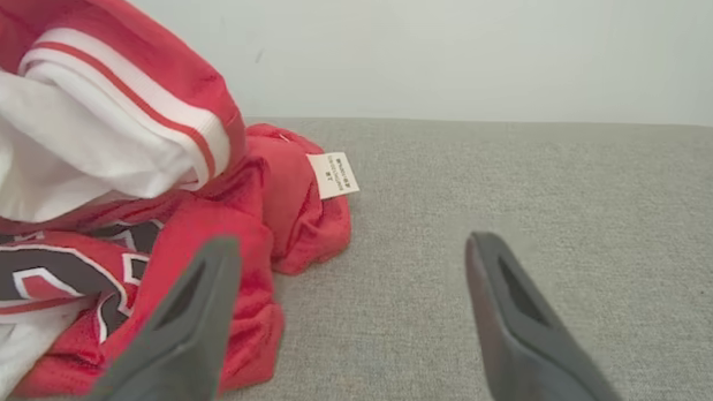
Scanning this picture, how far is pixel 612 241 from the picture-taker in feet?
1.016

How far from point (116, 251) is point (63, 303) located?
0.039 metres

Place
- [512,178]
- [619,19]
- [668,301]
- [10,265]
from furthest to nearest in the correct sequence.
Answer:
[619,19]
[512,178]
[668,301]
[10,265]

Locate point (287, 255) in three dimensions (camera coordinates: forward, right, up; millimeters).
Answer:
(285, -35, -28)

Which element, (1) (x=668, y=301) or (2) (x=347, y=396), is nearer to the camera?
(2) (x=347, y=396)

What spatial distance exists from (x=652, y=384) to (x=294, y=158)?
19.3 cm

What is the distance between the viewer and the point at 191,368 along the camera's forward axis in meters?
0.083

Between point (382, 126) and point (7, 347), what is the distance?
1.015 ft

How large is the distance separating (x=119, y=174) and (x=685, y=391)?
0.793 feet

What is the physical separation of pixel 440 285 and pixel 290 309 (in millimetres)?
75

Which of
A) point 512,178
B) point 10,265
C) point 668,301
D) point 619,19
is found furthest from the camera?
point 619,19

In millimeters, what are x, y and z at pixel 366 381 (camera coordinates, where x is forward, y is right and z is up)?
(229, 5, -75)

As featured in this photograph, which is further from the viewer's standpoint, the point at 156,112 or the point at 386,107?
the point at 386,107

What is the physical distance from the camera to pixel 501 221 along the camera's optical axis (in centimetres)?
32.6

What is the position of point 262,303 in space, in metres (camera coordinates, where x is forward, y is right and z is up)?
(0.232, -0.039, -0.043)

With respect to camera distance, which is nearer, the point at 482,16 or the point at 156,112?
the point at 156,112

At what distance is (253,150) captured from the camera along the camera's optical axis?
0.876 ft

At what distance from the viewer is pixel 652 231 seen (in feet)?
1.053

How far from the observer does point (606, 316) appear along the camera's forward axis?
0.260 m

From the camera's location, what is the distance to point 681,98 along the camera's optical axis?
1.961 ft

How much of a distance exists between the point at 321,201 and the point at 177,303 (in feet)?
0.707

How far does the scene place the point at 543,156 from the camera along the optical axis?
40.6 centimetres

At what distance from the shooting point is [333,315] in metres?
0.260
